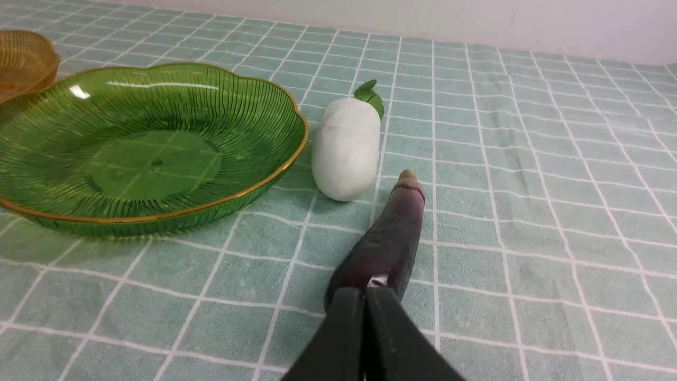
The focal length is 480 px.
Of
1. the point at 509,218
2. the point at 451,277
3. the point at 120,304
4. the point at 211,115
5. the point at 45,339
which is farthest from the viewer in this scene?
the point at 211,115

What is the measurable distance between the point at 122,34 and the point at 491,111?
1.610 ft

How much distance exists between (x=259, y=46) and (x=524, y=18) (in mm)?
382

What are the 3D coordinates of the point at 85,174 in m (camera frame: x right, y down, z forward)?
(-0.208, -0.019, 0.382)

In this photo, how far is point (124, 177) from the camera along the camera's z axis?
384mm

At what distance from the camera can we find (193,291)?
0.970ft

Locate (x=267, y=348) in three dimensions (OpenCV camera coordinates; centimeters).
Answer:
(-4.5, 8.3, 26.8)

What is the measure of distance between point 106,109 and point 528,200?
0.387 metres

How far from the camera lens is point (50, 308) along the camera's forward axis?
0.276 metres

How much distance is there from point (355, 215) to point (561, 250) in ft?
0.503

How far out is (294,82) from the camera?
22.11 inches

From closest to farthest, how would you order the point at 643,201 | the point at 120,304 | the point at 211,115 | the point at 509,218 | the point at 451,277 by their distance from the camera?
the point at 120,304
the point at 451,277
the point at 509,218
the point at 643,201
the point at 211,115

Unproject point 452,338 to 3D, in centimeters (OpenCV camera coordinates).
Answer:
(6.1, 8.2, 28.2)

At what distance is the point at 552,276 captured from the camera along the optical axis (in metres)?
0.330

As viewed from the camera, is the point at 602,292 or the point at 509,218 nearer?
the point at 602,292

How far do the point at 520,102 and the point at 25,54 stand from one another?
540 millimetres

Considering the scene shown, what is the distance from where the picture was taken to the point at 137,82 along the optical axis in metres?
0.465

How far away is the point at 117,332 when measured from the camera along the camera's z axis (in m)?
0.267

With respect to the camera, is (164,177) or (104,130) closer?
(164,177)

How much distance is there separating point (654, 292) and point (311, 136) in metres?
0.301

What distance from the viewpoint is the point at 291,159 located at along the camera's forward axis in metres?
0.356

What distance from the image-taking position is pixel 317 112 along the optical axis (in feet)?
1.654

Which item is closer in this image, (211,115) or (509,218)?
(509,218)
